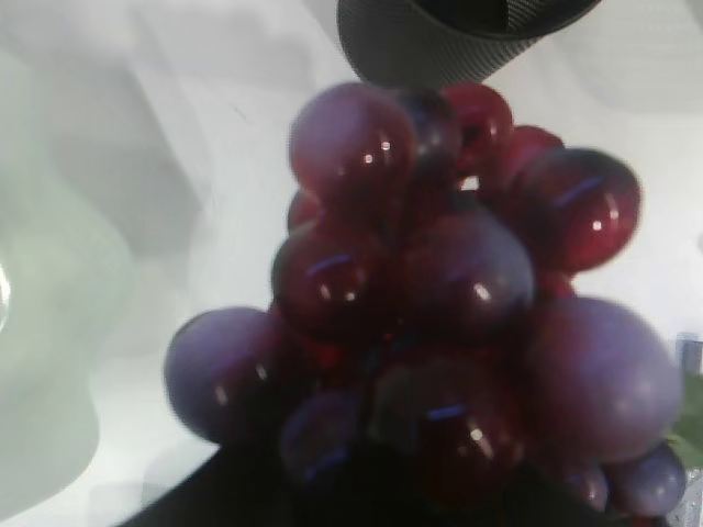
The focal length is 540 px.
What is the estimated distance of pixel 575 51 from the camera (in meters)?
0.266

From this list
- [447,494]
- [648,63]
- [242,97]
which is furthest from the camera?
[648,63]

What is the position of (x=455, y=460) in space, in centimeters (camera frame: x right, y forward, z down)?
(1.2, 6.6, 2.6)

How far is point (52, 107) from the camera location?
23.6 cm

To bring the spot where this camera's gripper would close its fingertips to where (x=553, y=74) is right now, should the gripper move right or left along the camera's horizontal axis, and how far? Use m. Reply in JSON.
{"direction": "right", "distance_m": 0.095}

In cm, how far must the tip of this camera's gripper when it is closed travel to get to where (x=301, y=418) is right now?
4.2

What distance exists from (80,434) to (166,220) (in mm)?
106

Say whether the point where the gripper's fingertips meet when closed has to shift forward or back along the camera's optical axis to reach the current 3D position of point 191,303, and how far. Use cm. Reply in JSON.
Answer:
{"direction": "forward", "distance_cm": 13.1}

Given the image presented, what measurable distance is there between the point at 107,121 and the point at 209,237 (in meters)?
0.067

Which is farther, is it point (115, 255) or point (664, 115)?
point (664, 115)

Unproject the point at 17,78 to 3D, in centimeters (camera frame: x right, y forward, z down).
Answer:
(-14.3, 23.2, -7.1)

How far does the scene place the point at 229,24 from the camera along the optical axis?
245 millimetres

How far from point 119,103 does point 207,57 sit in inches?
1.73

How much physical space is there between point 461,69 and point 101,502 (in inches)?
9.72

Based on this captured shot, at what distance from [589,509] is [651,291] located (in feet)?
0.812

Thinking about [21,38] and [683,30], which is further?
[683,30]

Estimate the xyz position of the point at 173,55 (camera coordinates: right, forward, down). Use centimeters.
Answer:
(-8.0, 24.3, -8.5)

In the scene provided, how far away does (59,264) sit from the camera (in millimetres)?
232

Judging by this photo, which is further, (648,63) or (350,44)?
(648,63)

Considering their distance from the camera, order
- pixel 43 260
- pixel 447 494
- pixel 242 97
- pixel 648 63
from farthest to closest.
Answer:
pixel 648 63, pixel 242 97, pixel 43 260, pixel 447 494

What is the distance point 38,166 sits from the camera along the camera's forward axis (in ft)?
0.752

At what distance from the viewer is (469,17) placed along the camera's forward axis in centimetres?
25.6

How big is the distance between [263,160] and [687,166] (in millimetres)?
213

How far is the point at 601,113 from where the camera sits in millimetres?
269

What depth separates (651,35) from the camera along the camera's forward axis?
0.885 feet

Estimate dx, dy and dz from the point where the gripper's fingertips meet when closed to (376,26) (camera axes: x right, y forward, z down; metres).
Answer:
(0.006, 0.070, -0.109)

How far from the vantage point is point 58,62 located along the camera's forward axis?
237 mm
